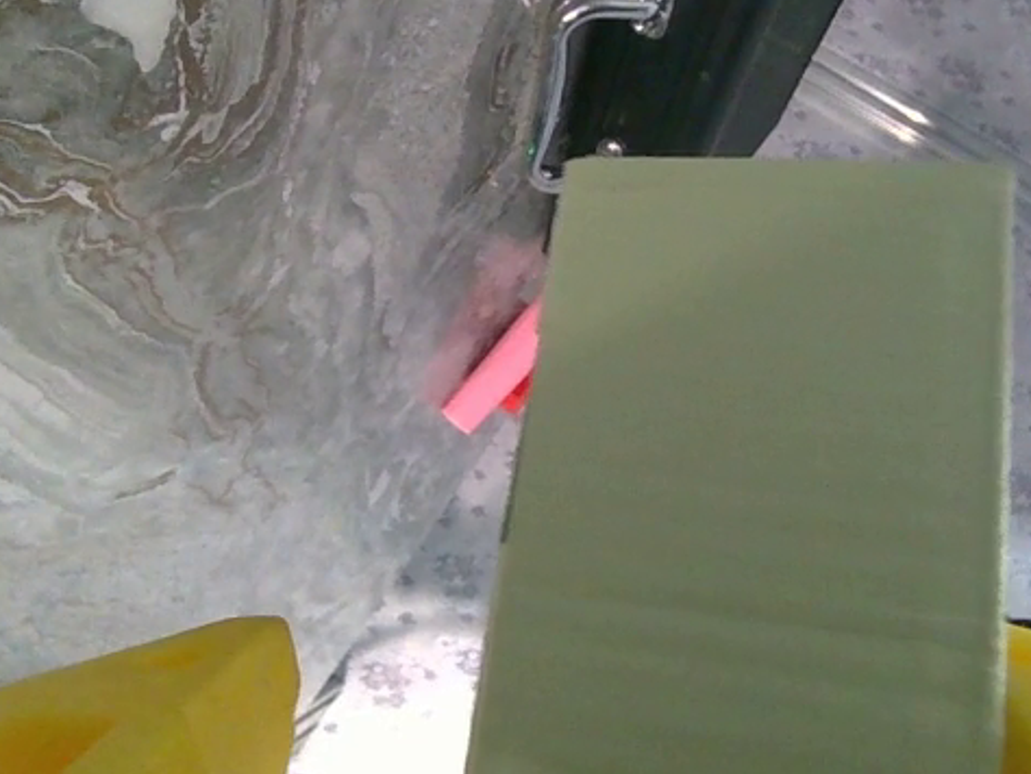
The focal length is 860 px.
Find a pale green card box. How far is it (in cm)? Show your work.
Position in the image: (744, 653)
Opposite edges: (511, 507), (1002, 518)
Span in the image = √((1002 - 511)² + (518 - 507)²) = 491 px
Actual span ≈ 4.0 cm
Distance = focal length × actual span / span in the image = 860 × 4.0 / 491 = 7.0 cm
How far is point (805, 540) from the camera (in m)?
0.068
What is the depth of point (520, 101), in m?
0.331
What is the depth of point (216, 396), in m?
0.253
